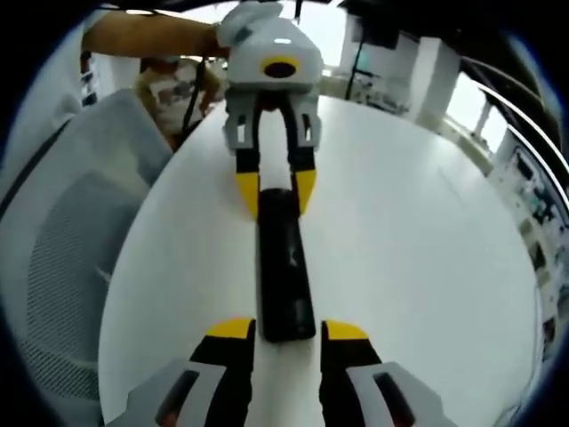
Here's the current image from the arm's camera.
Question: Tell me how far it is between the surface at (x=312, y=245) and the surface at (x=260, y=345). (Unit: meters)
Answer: About 0.104 m.

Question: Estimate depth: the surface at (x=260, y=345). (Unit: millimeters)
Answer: Close to 122 mm.

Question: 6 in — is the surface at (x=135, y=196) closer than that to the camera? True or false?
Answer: False

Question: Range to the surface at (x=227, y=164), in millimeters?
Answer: It's about 248 mm away.

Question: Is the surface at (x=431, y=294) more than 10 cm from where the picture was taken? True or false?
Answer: True

